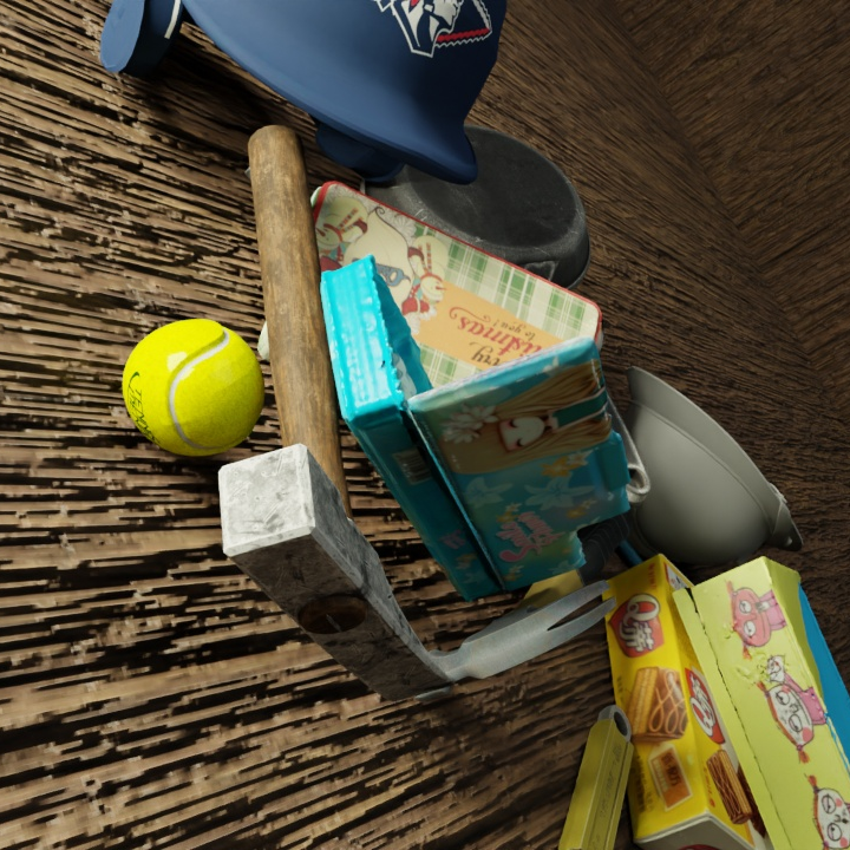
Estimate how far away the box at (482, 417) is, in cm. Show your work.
Edges: (372, 258), (465, 599)
Actual size parallel to the image plane ≈ 19.0 cm
Size in the image = √((465 − 372)² + (599 − 258)²) = 353 px
Focal length ≈ 1080 px
Distance = focal length × actual size ÷ size in the image = 1080 × 19.0 ÷ 353 = 58.1 cm
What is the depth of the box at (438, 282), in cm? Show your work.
Edges: (310, 206), (600, 342)
Actual size parallel to the image plane ≈ 20.0 cm
Size in the image = √((600 − 310)² + (342 − 206)²) = 320 px
Distance = focal length × actual size ÷ size in the image = 1080 × 20.0 ÷ 320 = 67.5 cm
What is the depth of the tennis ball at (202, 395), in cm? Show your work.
Edges: (122, 387), (264, 387)
Actual size parallel to the image plane ≈ 6.8 cm
Size in the image = 264 − 122 = 142 px
Distance = focal length × actual size ÷ size in the image = 1080 × 6.8 ÷ 142 = 51.7 cm
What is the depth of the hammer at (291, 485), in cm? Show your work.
Edges: (255, 130), (411, 696)
Actual size parallel to the image plane ≈ 30.7 cm
Size in the image = √((411 − 255)² + (696 − 130)²) = 587 px
Distance = focal length × actual size ÷ size in the image = 1080 × 30.7 ÷ 587 = 56.5 cm
